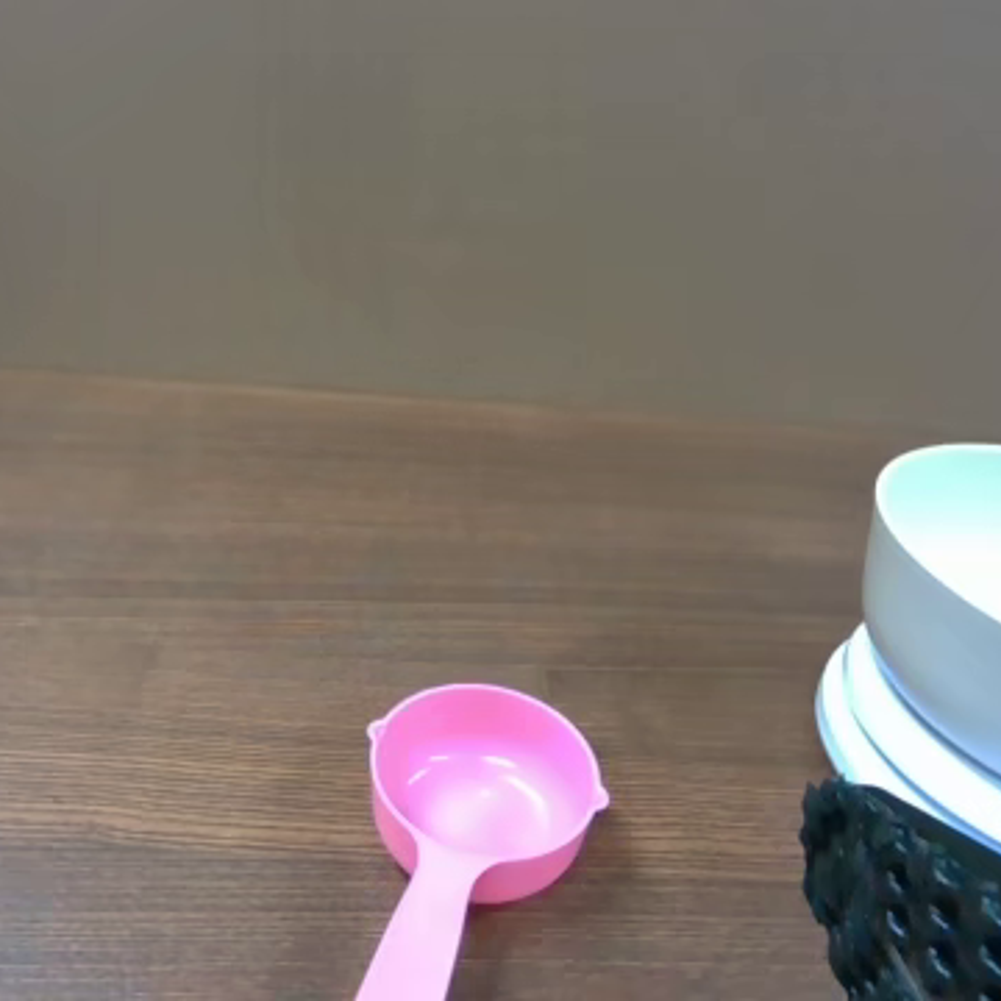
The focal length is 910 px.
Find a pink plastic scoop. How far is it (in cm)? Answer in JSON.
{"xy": [485, 768], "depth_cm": 32.1}
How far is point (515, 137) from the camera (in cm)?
54.5
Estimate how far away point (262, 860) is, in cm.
28.8
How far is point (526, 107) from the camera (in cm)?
53.6
